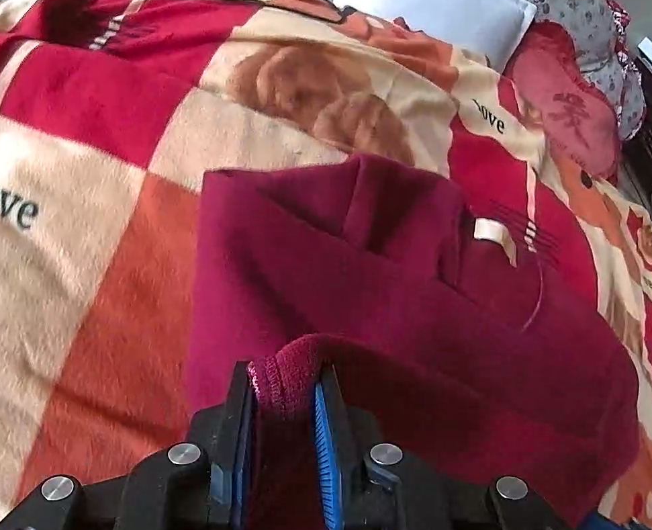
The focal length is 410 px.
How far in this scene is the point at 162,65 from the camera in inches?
10.80

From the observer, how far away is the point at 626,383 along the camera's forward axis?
293mm

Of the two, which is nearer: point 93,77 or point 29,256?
point 29,256

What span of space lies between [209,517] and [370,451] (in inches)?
1.49

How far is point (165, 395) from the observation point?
7.52 inches

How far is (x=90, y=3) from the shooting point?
29.5cm

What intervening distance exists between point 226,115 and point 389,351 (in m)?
0.172

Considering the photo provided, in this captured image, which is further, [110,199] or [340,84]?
[340,84]

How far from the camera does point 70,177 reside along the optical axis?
0.202 meters

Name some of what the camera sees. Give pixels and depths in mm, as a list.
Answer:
- bed (50, 216): 192 mm
- red garment (420, 324): 235 mm

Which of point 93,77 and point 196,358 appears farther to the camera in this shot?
point 93,77

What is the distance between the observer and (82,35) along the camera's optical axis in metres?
0.282

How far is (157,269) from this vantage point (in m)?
0.213

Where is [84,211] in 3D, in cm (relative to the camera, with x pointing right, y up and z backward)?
(-13.5, 3.2, -20.2)

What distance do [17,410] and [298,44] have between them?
329mm

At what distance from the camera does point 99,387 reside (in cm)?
17.3

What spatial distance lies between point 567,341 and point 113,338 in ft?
1.074

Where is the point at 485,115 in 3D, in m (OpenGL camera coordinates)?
(0.205, 0.188, -0.471)
